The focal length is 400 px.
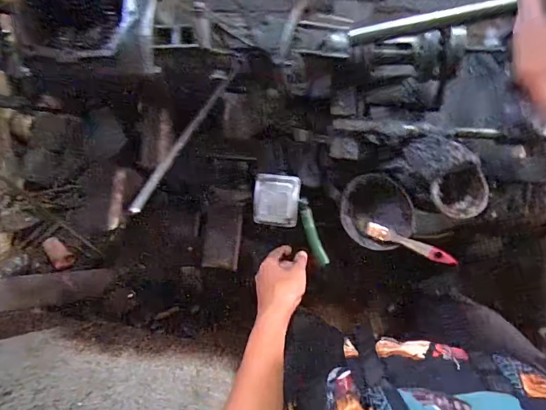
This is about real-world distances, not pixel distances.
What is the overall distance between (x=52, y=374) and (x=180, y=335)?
388mm

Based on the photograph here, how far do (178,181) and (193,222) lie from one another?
0.141m

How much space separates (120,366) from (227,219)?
1.672ft

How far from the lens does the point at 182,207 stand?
1.311m

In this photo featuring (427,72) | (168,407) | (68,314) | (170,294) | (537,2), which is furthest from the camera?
(170,294)

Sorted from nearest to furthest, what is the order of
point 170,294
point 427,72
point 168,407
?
point 427,72 → point 168,407 → point 170,294

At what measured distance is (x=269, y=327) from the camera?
0.472 meters

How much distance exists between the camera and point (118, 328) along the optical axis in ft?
4.095

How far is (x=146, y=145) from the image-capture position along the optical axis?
0.723 meters

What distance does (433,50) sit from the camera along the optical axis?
531 mm

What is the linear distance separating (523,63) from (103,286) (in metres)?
1.254

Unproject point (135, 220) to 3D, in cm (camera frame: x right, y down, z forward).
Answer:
(-45.1, 5.0, 130.5)

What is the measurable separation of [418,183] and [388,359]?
0.282 meters

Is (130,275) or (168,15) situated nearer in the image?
(168,15)

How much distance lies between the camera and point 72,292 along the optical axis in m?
1.233

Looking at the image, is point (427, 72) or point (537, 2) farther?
point (427, 72)

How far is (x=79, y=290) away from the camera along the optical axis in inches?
48.82

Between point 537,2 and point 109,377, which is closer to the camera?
point 537,2

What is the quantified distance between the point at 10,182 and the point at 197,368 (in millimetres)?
938

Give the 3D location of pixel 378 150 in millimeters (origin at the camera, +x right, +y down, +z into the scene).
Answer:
(162, -83, 608)

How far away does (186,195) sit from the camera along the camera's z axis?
1273 mm

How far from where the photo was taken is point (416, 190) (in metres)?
0.622

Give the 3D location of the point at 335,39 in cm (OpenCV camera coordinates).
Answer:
(8.4, -22.5, 53.8)
